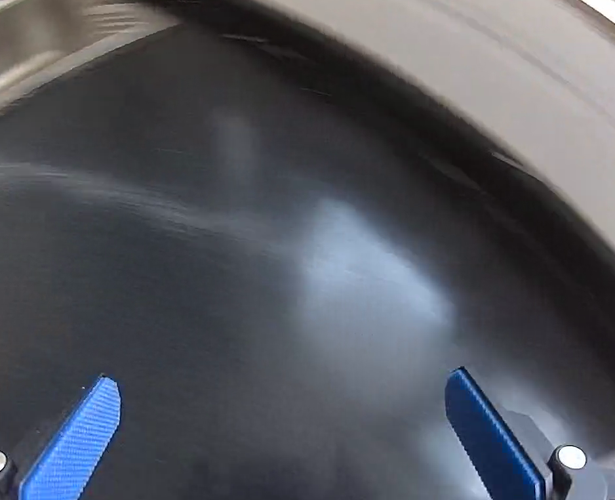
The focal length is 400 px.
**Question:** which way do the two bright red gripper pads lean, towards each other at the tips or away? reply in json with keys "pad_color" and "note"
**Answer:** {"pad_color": "blue", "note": "the pads are blue, not red, and their tips lean away from a shared point, the left one to the right and the right one to the left, so they lean towards each other"}

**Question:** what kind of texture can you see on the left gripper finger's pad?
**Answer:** it's covered in fine ridges.

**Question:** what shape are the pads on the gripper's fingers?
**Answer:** long, narrow strips

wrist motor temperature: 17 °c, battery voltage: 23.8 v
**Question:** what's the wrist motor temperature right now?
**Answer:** the wrist motor is at 17 °c.

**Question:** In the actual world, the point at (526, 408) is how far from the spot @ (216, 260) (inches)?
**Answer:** ~9 inches

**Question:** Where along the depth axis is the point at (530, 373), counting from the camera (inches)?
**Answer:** ~9 inches

